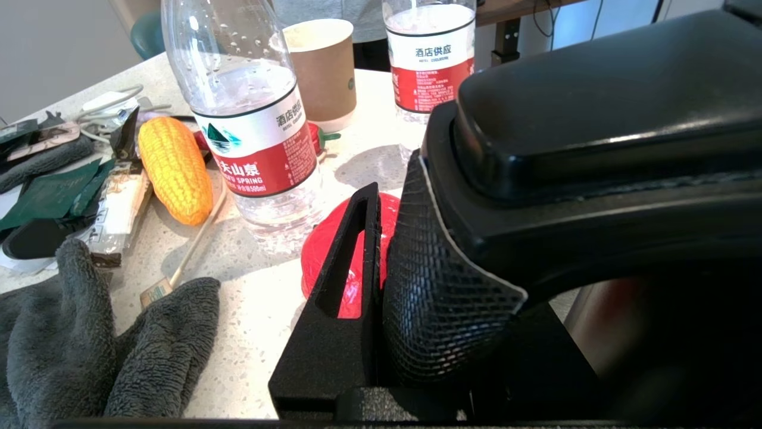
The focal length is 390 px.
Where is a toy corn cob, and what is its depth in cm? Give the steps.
Location: (175, 169)
Edges: (150, 181), (204, 159)
Size in pixels = sqrt((204 - 150)^2 + (181 - 159)^2) = 58 px
Physical size ≈ 4.7 cm
Distance = focal length * physical size / size in pixels = 390 * 4.7 / 58 = 31.6 cm
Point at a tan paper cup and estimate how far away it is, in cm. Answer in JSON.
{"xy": [324, 71], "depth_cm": 36.5}
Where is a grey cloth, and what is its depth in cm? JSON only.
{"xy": [88, 345], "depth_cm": 21.0}
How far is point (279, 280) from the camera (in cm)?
27.2
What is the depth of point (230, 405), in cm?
21.3
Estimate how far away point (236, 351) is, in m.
0.236
